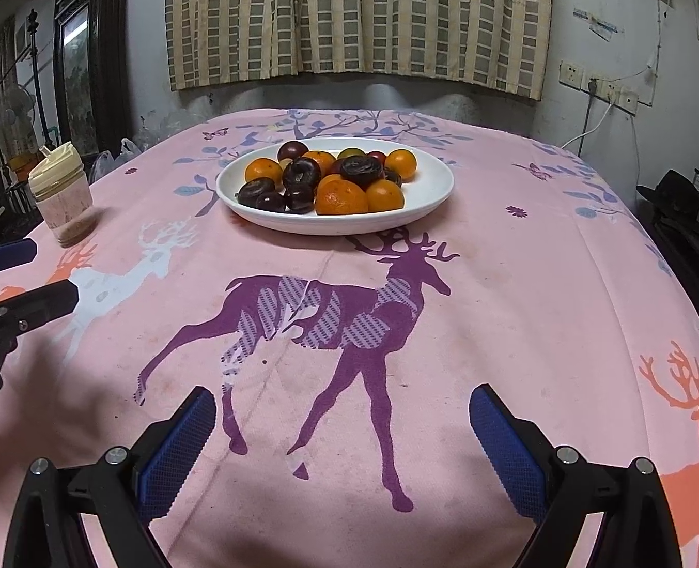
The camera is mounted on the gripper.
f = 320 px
Input: Calculate the distance from the spot at pixel (190, 144) to the spot at pixel (126, 270). Report lengths in mm. Reply in plain English.
Output: Somewhere around 397 millimetres.
Input: How far off is the spot at pixel (146, 208) from whoever took this picture? Report lengths in mm. Reply in plain English.
Output: About 339 millimetres.
Input: The spot at pixel (345, 508) — depth? Report lengths in mm. Reply in plain English.
Output: About 116 millimetres.
Input: How far back is the spot at pixel (126, 270) relative to the spot at pixel (218, 432), as seen by the camera? Report lengths in mm. Reply in plain English.
Output: Roughly 104 millimetres farther from the camera.
Input: What's the camera's distance to the spot at pixel (286, 227)? Report lengths in mm. Reply in plain English.
Output: I'd estimate 248 millimetres.
Input: Depth check: which is nearer the camera, the spot at pixel (190, 144) or the spot at pixel (300, 269)? Reply in plain English.
Output: the spot at pixel (300, 269)
Input: Let me check the distance from the spot at pixel (286, 227) to the spot at pixel (218, 432). Report lengths in mm. Reply in plain English.
Output: 163 millimetres
Input: Please estimate how far the spot at pixel (345, 508) lies from the spot at pixel (146, 208). Report lengths in mm. Reply in plain English.
Output: Just about 394 millimetres.
